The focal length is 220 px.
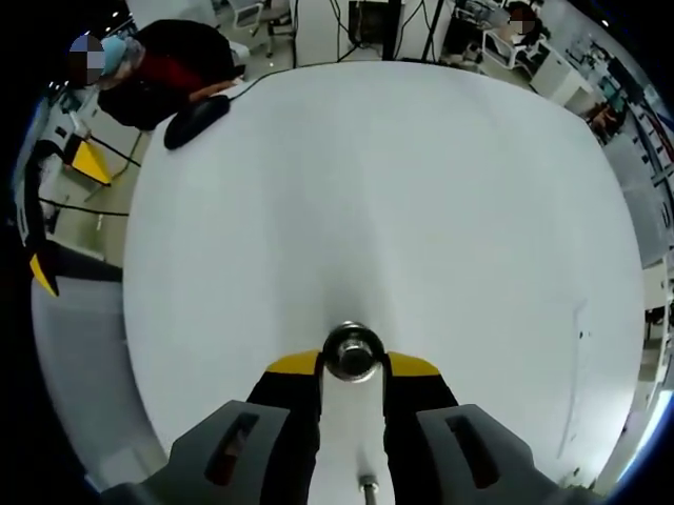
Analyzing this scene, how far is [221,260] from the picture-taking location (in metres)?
0.184

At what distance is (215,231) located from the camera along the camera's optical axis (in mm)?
190

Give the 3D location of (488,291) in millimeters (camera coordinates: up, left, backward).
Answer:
(-32, -134, -177)

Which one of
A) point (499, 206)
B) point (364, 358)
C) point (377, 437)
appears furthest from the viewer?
point (499, 206)

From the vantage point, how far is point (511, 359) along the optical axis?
6.35 inches

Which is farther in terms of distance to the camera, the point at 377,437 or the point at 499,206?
the point at 499,206

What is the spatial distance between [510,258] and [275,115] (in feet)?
1.021

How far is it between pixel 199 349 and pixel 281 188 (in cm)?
17.3

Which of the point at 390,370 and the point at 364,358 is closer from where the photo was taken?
the point at 390,370

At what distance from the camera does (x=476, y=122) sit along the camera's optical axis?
0.226 m

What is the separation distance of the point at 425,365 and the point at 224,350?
0.166 m

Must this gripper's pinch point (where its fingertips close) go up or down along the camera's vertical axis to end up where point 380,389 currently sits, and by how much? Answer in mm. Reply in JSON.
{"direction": "down", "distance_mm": 47}

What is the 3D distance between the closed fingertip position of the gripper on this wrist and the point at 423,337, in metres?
0.075

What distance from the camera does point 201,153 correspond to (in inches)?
8.42

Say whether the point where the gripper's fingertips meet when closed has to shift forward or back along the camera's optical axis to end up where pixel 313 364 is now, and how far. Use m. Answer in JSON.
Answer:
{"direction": "back", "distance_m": 0.039}

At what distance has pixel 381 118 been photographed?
22.1cm

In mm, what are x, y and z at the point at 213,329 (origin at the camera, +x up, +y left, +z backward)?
(-65, 119, -169)

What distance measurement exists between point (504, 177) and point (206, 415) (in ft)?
1.379

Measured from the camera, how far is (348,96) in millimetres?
231

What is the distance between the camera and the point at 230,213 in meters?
0.194

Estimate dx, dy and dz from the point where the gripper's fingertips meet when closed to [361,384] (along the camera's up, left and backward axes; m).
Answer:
(-0.041, -0.009, -0.035)

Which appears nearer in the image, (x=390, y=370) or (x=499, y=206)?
(x=390, y=370)

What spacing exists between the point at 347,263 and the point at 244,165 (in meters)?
0.151

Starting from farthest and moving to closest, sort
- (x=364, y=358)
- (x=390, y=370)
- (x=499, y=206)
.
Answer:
(x=499, y=206)
(x=364, y=358)
(x=390, y=370)

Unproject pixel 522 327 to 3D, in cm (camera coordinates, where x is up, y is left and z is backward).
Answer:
(-7.2, -18.3, -16.8)

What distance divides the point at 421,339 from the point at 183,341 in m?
0.221

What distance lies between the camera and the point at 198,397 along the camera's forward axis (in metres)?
0.153
